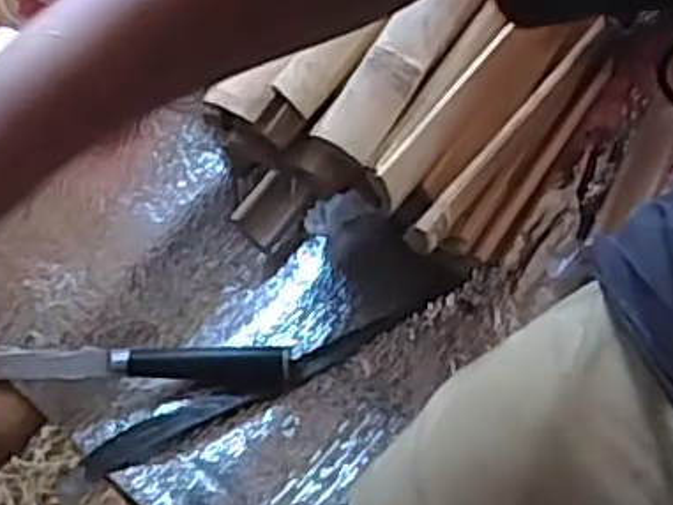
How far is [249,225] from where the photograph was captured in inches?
25.61

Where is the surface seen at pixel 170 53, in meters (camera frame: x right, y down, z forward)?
(-0.064, -0.076, 0.384)

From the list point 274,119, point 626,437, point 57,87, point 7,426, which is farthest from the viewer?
point 7,426

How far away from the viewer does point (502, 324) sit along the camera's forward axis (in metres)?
0.631

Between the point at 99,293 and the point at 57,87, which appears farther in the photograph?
the point at 99,293

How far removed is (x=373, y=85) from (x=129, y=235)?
21.0cm

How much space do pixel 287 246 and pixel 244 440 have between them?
0.433 feet

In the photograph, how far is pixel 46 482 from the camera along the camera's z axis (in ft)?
3.547

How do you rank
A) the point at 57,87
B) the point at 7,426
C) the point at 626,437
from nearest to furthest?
the point at 57,87 < the point at 626,437 < the point at 7,426

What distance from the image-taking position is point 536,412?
443 millimetres

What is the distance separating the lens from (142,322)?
63.6 cm

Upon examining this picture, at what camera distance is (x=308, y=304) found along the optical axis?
0.633 metres

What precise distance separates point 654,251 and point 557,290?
97 millimetres

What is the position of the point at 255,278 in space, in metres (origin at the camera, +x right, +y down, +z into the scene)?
(-0.054, 0.017, 0.660)

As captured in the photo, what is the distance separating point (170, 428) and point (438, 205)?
0.205 meters

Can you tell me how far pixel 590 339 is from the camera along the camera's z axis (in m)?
0.454

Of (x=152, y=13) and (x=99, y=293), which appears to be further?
(x=99, y=293)

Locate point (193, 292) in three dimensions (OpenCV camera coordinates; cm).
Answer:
(-9.3, 2.6, 65.4)

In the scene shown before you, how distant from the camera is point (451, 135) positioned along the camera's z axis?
55.4 cm

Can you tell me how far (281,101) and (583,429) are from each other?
0.233 meters

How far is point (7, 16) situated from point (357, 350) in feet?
0.957

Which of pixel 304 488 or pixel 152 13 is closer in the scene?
pixel 152 13

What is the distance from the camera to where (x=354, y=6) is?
0.409 meters
